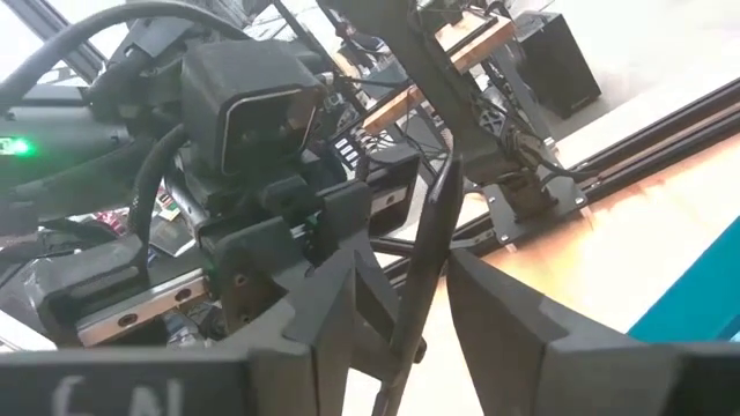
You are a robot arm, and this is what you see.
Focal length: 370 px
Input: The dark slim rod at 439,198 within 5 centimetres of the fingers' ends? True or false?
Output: True
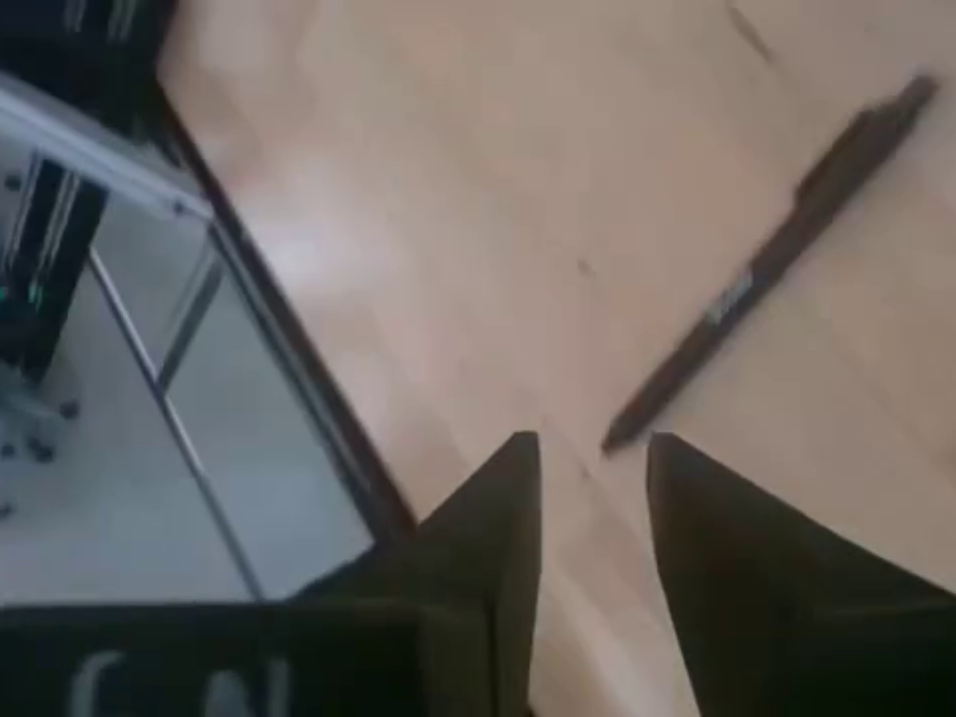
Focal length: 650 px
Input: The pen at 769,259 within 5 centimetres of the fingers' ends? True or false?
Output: False
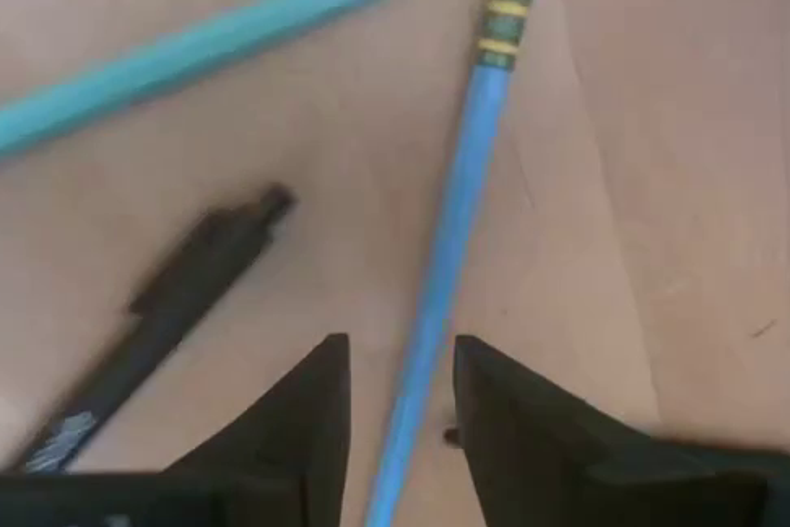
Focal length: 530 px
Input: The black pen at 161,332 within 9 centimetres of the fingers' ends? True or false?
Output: True
